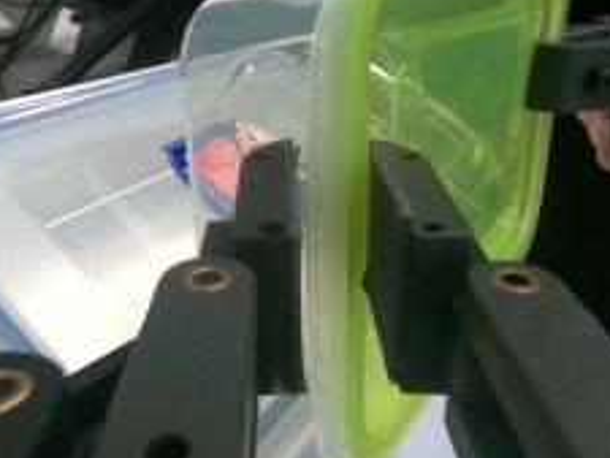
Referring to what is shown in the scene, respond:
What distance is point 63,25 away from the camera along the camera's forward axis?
1.735 m

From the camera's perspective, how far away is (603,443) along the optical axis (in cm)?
5.1

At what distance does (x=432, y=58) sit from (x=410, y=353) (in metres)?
0.124

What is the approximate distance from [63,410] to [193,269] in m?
0.024

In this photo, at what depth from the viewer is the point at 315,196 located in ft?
0.342

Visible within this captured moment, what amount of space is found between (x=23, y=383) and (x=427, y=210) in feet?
0.190

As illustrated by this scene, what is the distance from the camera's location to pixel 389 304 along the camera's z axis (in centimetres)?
9.0

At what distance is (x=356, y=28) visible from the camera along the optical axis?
9.9 centimetres

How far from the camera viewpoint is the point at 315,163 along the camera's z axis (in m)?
0.104

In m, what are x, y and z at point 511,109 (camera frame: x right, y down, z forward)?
(0.073, -0.043, 0.210)

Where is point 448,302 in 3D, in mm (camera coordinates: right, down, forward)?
(20, 10, 82)

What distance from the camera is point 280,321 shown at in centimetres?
8.4

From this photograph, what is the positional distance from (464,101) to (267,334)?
0.464 ft

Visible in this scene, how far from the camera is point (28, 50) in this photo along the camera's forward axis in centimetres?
172.6

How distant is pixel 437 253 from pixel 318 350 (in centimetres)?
3.9

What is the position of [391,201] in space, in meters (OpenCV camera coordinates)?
(0.013, -0.004, 0.092)

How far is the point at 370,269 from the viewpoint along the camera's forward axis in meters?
0.103
